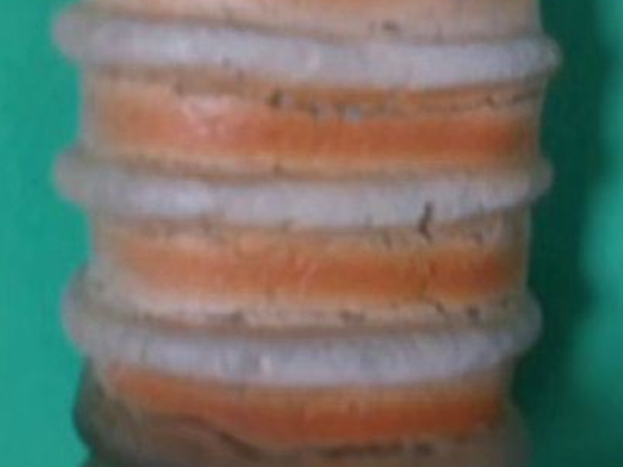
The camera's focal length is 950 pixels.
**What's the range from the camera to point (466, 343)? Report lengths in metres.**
roughly 0.114 metres

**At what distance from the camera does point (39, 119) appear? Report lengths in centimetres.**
roughly 14.6 centimetres

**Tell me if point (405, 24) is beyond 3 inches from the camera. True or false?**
true

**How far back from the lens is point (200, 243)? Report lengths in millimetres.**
roughly 110 millimetres

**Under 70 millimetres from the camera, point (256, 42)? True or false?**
false

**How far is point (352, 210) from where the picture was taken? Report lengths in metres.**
roughly 0.106 metres

